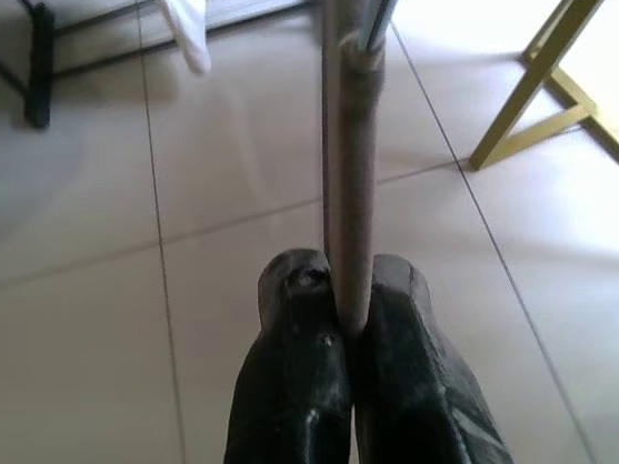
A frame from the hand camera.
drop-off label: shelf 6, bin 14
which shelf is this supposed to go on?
it should go on shelf 6.
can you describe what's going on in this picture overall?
the view looks down at a pale tiled floor, with two black gripper fingers closed around a greyish rod-like object. there's a gold-coloured metal frame at the top right, and a dark frame with something white hanging near it at the top left.
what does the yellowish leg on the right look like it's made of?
painted or gold-toned metal
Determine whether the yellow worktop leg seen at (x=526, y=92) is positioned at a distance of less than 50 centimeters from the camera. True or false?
false
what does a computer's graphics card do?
it handles the calculations needed to draw images and video on the screen.
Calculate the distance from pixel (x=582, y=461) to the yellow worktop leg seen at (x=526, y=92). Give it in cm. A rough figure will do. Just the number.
50
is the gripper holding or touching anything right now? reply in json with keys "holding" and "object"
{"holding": true, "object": "long greyish rod-like object"}
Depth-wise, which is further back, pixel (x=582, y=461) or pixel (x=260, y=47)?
pixel (x=260, y=47)
